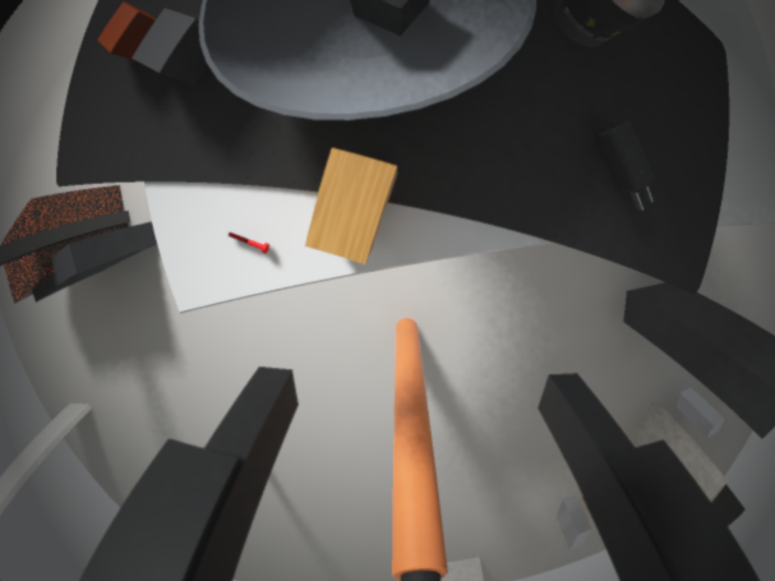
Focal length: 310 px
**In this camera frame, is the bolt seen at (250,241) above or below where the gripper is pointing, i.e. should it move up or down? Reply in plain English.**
Nudge it up.

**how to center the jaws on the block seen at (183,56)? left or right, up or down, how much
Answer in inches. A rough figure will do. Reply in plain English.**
6 in left and 7 in up, then it's aligned.

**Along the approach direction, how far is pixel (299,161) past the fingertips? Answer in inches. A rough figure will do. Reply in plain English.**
About 4 in along the axis.

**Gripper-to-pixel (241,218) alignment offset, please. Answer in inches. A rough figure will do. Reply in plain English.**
It needs 5 in left and 2 in up.

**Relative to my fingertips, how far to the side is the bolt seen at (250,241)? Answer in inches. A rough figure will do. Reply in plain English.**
4 in left to line up with the bolt seen at (250,241).

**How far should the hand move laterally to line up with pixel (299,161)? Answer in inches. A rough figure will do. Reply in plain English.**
Just about 3 in left.

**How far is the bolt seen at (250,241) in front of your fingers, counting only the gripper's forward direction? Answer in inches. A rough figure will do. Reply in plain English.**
Looks like 4 in.

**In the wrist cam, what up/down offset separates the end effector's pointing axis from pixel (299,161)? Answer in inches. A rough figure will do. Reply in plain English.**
It's 4 in up.

